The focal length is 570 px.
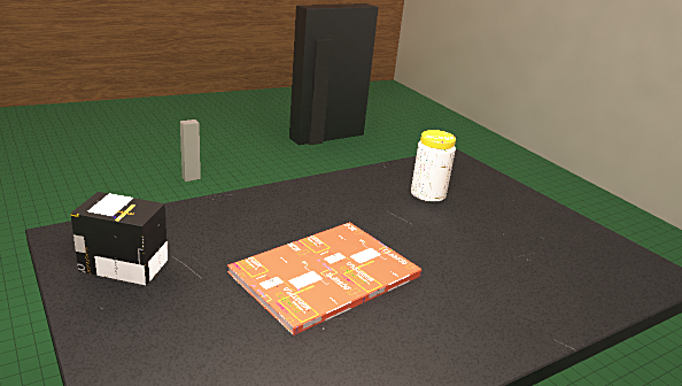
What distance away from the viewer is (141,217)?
0.759 metres

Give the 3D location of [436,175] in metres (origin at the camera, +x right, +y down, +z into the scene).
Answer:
(0.175, -0.032, 1.061)

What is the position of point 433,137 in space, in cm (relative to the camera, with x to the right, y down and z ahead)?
(16.8, -10.1, 105.4)

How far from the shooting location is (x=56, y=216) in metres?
2.467

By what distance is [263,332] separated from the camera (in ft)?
2.377

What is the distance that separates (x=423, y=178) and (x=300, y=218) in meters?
0.247

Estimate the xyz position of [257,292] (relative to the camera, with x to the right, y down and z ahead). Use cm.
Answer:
(-11.3, 13.6, 77.6)

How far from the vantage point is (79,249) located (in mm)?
778

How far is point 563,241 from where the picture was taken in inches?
39.62

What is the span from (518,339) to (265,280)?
345 mm

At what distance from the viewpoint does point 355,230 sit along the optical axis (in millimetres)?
950

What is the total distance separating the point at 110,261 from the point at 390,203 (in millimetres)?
513

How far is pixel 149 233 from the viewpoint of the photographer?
76.8 centimetres

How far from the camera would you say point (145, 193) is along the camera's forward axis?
273.0 centimetres

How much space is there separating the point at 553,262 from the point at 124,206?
2.195 feet

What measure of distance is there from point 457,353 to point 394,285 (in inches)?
5.62

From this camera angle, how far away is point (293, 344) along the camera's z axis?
2.334 ft
